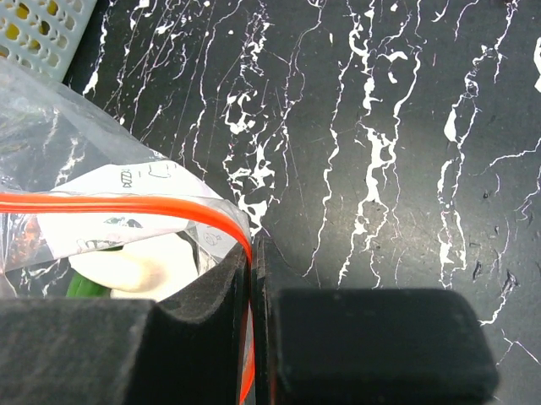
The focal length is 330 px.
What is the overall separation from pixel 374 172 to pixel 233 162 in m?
0.125

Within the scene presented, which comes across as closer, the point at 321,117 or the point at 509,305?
the point at 509,305

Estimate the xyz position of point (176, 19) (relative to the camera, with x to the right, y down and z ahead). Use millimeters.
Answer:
(-102, -200, 354)

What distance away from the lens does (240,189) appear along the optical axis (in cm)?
30.2

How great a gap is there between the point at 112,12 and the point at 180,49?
112mm

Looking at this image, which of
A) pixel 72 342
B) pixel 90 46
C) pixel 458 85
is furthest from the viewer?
pixel 90 46

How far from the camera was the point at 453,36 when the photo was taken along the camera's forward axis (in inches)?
10.81

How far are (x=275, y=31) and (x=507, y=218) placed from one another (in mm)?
258

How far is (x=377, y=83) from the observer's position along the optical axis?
285mm

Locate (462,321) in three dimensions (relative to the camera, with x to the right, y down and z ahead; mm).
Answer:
(21, 12, 35)

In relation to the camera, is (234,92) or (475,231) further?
(234,92)

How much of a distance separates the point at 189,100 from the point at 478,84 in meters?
0.257

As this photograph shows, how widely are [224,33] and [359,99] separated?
15.7 cm

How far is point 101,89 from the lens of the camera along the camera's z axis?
0.365 meters

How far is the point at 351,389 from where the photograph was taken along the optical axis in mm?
32

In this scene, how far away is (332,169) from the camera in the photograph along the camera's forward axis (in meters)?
0.283

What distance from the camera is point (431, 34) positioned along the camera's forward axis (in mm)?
280

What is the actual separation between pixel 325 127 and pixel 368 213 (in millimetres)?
84

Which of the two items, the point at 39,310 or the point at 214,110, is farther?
the point at 214,110

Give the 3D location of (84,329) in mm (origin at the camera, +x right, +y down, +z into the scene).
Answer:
(-19, 13, 34)

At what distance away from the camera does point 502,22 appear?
0.266 meters

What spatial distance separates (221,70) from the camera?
0.328 metres

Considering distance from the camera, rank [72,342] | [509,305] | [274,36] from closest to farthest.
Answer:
[72,342]
[509,305]
[274,36]
